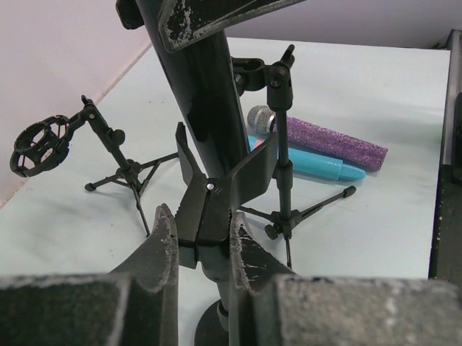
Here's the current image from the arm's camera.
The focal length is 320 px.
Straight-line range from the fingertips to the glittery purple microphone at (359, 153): 16.2 in.
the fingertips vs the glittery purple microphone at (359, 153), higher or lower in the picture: Lower.
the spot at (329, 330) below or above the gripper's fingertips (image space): Below.
